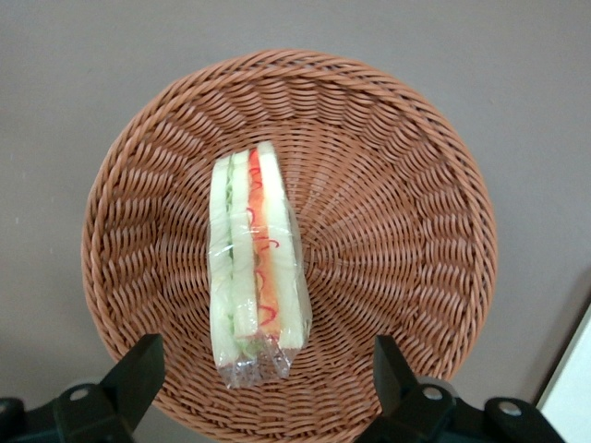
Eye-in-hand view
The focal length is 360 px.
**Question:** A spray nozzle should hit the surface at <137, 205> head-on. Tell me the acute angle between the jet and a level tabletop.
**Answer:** about 29°

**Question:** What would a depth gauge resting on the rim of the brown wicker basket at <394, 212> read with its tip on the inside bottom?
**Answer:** about 5 centimetres

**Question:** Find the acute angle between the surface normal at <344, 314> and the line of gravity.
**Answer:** about 2°

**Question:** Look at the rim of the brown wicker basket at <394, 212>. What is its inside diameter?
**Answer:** about 27 centimetres

